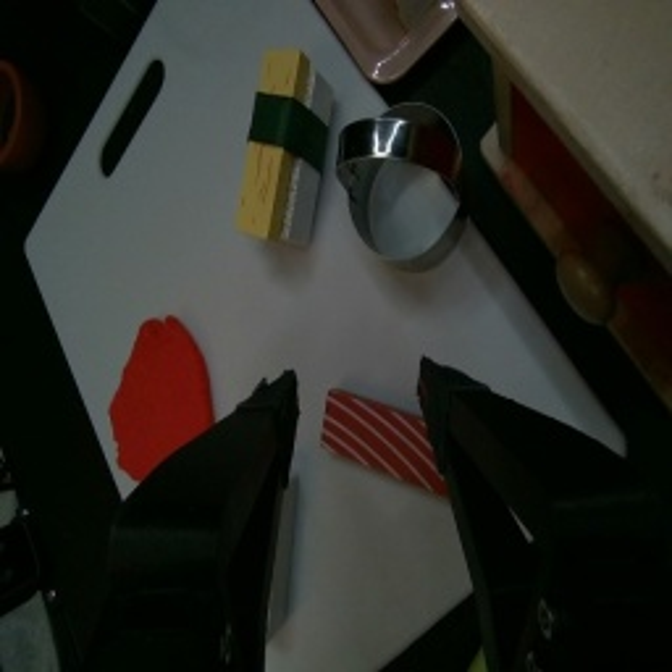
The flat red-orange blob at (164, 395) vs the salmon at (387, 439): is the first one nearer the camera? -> nope
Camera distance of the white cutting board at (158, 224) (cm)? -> The camera is 29.7 centimetres from the white cutting board at (158, 224).
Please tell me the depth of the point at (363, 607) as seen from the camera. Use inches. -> Depth: 9.0 inches.
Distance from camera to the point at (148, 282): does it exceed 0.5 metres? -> nope
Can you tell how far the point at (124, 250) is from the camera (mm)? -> I'd estimate 310 millimetres.
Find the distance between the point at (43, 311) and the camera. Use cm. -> 35.3 centimetres.
